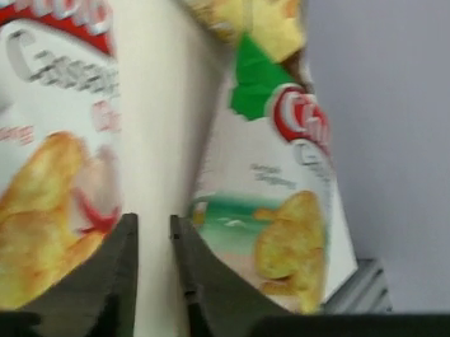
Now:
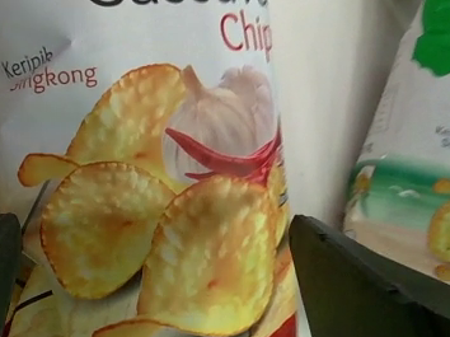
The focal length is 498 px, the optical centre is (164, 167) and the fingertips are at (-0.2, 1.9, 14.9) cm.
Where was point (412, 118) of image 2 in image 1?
[232, 158]
